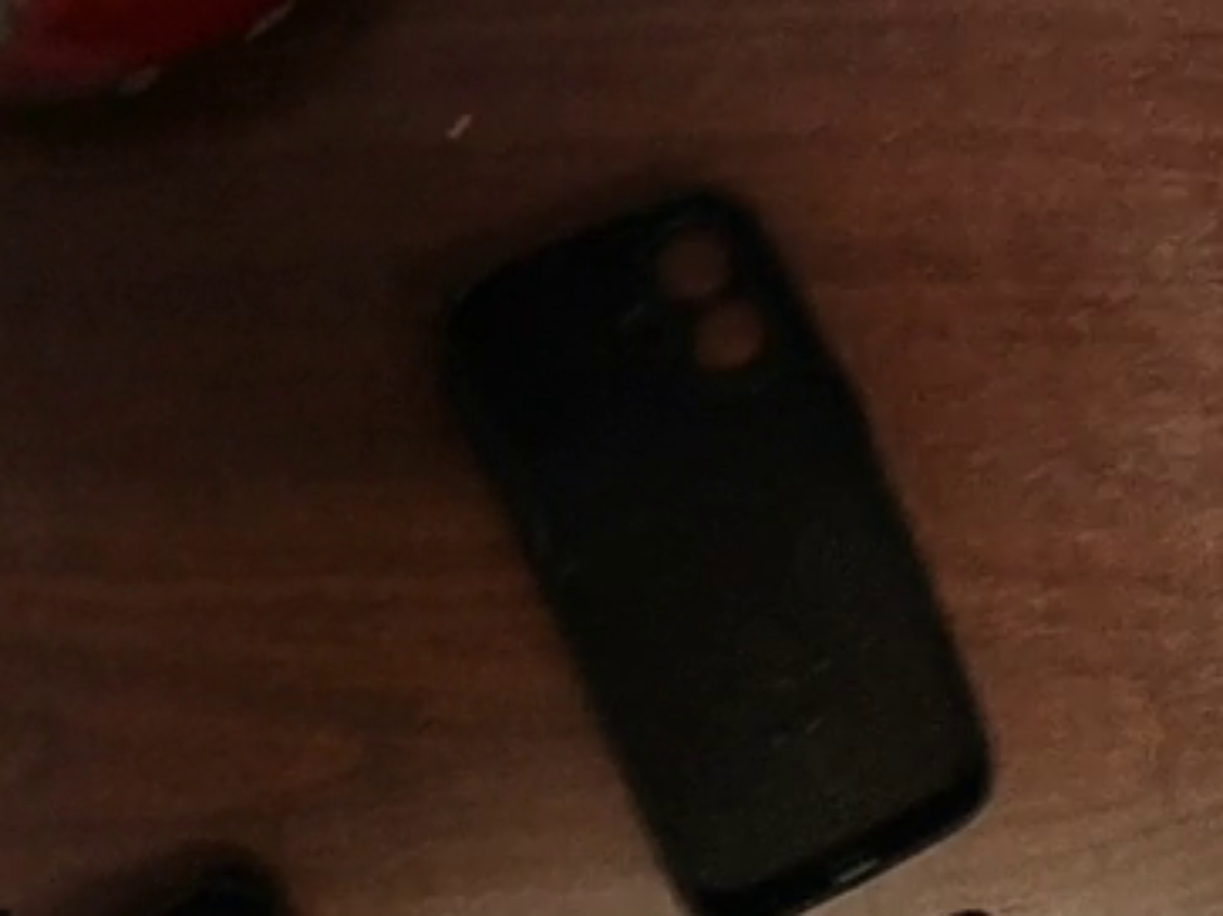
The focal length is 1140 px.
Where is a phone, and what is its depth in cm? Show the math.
Location: (655, 402)
Edges: (560, 628), (886, 482)
Size in the image = √((886 - 560)² + (628 - 482)²) = 357 px
Actual size ≈ 7.7 cm
Depth = focal length · actual size / size in the image = 1140 · 7.7 / 357 = 24.6 cm
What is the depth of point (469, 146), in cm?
25.0
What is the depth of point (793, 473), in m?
0.235
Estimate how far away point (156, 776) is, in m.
0.234
